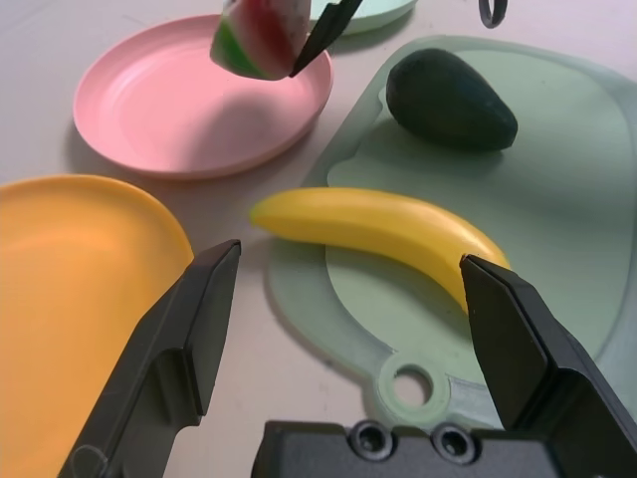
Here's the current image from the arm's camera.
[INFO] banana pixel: x=389, y=224
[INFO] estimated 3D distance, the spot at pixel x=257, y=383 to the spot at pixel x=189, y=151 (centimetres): 17.5
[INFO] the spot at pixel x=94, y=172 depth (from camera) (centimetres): 28.5
